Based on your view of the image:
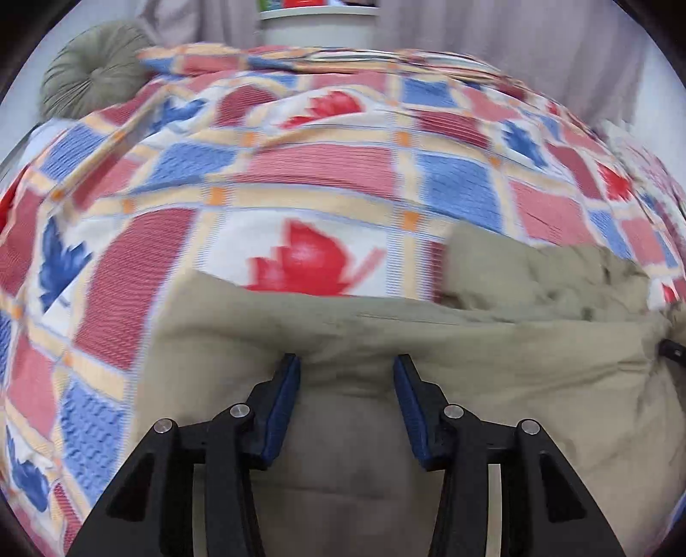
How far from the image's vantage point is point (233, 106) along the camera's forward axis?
0.269 meters

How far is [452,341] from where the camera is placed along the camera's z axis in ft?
0.429

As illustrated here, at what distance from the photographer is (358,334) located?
132 millimetres

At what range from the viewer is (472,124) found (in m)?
0.253

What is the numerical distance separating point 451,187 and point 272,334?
0.219 meters

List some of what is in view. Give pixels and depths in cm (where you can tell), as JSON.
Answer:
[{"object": "khaki padded jacket", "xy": [492, 385], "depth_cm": 12.5}, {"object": "round green cushion", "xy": [97, 69]}]

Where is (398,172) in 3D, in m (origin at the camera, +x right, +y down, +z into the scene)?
(0.050, -0.114, 0.231)

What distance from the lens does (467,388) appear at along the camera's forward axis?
126 mm

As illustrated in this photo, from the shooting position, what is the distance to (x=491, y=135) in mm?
257

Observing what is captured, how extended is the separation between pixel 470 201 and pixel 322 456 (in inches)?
9.96

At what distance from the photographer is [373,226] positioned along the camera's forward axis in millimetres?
212

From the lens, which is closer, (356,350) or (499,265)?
(356,350)

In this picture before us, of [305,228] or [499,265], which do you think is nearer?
[499,265]

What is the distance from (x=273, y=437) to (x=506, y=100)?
0.653 m

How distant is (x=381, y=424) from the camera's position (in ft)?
0.385

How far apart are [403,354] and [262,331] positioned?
0.243 feet

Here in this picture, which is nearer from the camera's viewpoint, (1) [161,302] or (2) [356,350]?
(2) [356,350]

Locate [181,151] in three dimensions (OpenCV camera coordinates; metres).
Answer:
(-0.187, -0.160, 0.227)
